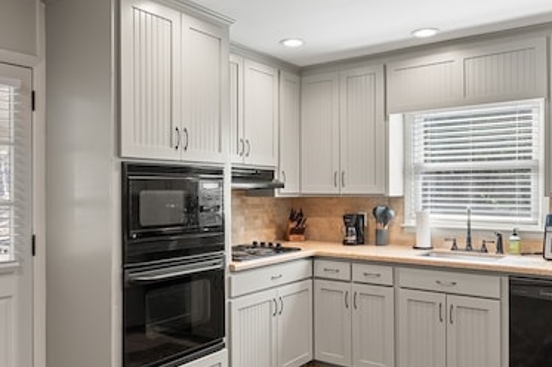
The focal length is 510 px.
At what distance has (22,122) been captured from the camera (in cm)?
273

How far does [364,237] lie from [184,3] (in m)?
2.39

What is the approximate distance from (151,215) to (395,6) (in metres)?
1.85

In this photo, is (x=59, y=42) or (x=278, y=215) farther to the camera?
(x=278, y=215)

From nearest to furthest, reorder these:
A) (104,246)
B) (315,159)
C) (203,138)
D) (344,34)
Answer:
(104,246) < (203,138) < (344,34) < (315,159)

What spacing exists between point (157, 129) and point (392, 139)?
80.8 inches

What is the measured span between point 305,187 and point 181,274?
179 centimetres

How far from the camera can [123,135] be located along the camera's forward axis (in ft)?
8.25

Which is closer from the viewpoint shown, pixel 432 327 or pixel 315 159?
pixel 432 327

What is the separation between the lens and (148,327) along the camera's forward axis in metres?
2.63

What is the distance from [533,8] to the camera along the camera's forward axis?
3105 mm

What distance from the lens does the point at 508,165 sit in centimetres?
376

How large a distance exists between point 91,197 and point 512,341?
2.58 meters

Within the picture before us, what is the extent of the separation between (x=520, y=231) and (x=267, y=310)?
189 centimetres

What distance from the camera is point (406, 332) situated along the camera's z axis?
3455mm

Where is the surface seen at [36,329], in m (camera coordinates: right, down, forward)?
(-1.33, 0.81, 2.75)

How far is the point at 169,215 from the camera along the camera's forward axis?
2.78m

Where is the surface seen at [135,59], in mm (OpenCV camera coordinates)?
(-720, -628, 2601)

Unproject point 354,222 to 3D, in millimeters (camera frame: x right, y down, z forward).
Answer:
(650, 331, 4247)

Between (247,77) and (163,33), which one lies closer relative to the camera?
(163,33)

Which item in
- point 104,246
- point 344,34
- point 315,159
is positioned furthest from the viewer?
point 315,159

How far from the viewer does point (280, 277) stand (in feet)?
11.6

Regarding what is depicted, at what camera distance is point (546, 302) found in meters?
2.99
